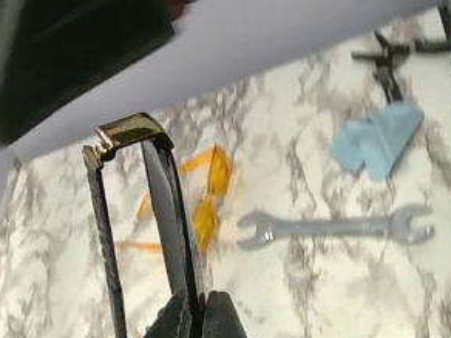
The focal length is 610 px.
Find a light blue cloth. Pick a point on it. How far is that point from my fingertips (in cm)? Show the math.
Where the fingertips would meet: at (203, 306), depth ≈ 14.9 cm
Light blue cloth: at (374, 141), depth ≈ 68.1 cm
Forward = object depth - fingertip depth = 68.1 - 14.9 = 53.2 cm
Right of the fingertips ≈ 16.8 cm
Down from the fingertips ≈ -11.8 cm
Straight-line distance = √(forward² + right² + down²) = √(53.2² + 16.8² + (-11.8)²) = 57.0 cm
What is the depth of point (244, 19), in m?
0.84
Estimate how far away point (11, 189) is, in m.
1.02
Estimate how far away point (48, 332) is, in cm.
77.8
